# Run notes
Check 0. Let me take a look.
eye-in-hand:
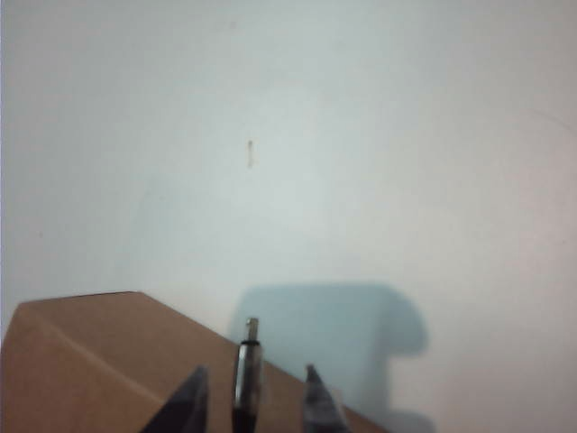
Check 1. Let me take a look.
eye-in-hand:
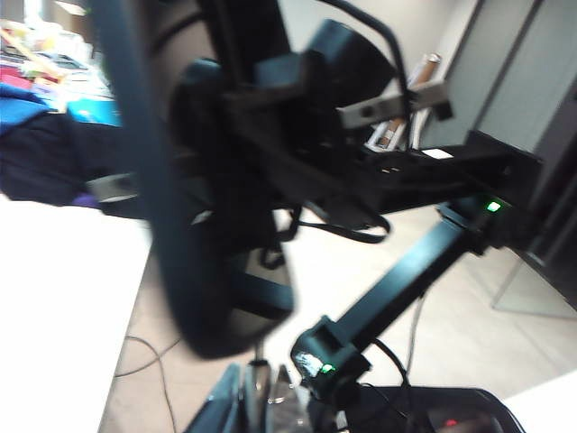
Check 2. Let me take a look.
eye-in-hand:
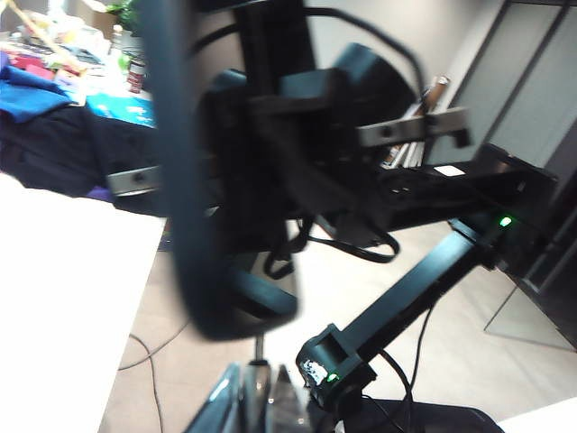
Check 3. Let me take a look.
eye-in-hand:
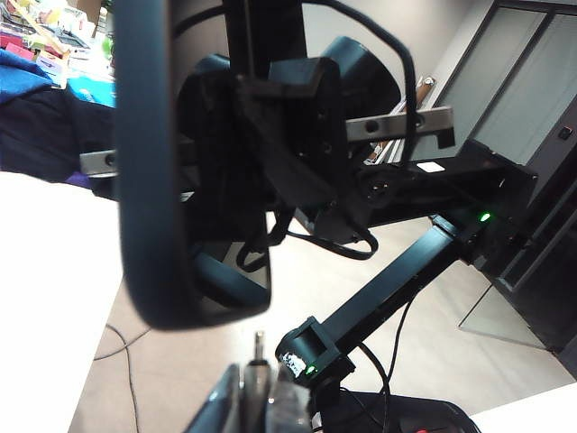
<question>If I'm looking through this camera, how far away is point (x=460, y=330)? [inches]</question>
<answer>110.7</answer>
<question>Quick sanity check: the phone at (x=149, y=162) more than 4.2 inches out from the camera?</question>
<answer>No.</answer>
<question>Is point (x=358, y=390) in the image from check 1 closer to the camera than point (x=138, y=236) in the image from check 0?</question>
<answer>No.</answer>
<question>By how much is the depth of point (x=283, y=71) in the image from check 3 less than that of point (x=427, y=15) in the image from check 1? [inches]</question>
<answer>176.8</answer>
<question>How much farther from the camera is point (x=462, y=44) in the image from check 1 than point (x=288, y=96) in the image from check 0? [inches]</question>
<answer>179.2</answer>
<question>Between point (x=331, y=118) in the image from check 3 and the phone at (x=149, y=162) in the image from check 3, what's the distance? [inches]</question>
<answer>4.9</answer>
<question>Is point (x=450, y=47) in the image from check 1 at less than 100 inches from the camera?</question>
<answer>No.</answer>
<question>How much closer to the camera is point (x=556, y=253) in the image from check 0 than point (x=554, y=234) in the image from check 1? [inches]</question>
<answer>105.5</answer>
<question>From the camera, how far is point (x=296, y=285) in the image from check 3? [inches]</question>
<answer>93.9</answer>
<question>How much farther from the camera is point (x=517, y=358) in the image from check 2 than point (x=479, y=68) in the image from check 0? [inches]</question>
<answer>96.7</answer>
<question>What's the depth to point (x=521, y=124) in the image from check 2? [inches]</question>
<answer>157.9</answer>
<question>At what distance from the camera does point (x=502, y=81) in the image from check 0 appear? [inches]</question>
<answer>6.7</answer>
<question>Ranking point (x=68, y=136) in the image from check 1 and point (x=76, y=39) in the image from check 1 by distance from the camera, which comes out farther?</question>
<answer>point (x=76, y=39) in the image from check 1</answer>
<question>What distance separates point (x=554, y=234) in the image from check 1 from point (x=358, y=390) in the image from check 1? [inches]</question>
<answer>114.1</answer>
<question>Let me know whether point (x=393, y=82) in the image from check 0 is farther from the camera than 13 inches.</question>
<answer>No.</answer>
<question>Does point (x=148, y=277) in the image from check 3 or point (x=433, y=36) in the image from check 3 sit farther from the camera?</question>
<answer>point (x=433, y=36) in the image from check 3</answer>
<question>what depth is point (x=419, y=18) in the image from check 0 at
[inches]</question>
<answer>7.2</answer>
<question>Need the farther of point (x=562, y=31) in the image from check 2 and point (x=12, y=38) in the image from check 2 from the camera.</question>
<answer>point (x=562, y=31) in the image from check 2</answer>
